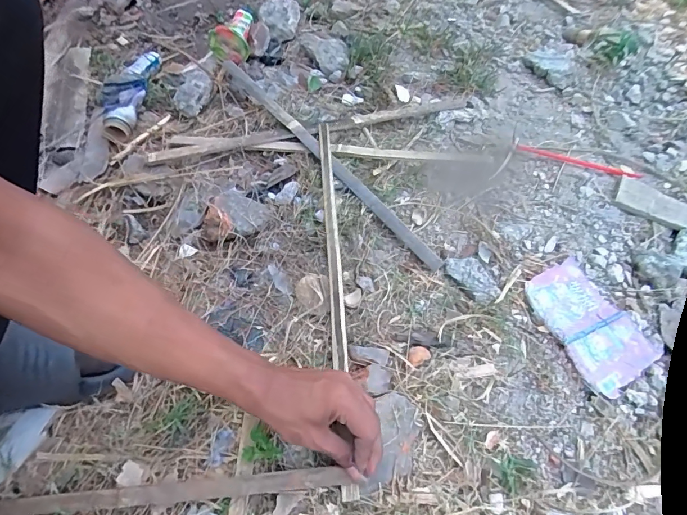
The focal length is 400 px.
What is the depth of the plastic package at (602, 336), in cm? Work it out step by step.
Opposite edges: (537, 275), (634, 380)
Real size: about 17.8 cm
Size in pixels = sqrt((634 - 537)^2 + (380 - 275)^2) = 143 px
Depth = focal length * real size / size in pixels = 400 * 17.8 / 143 = 49.8 cm
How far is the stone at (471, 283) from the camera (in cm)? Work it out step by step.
Opposite edges: (449, 258), (495, 300)
Real size: about 8.1 cm
Size in pixels = sqrt((495 - 449)^2 + (300 - 258)^2) = 62 px
Depth = focal length * real size / size in pixels = 400 * 8.1 / 62 = 52.3 cm
